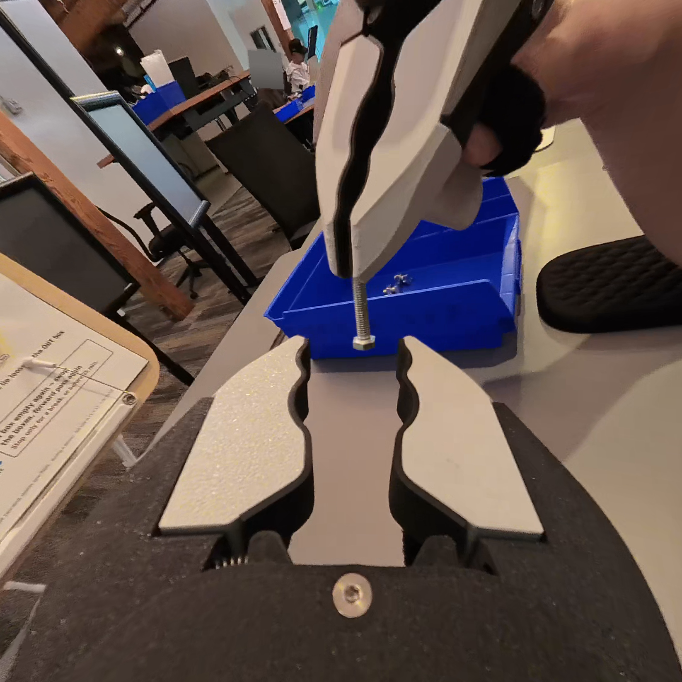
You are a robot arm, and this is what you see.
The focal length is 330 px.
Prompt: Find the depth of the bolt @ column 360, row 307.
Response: 0.14 meters

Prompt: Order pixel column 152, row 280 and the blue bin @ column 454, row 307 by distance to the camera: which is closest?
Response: the blue bin @ column 454, row 307

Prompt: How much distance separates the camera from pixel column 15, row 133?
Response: 2.29 meters

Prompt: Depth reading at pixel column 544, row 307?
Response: 0.35 meters

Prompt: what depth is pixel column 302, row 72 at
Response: 4.10 meters

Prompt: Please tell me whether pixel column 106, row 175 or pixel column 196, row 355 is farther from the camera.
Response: pixel column 106, row 175

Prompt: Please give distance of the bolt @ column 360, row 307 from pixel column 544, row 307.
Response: 0.30 meters

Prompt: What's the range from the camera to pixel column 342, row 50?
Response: 0.14 meters

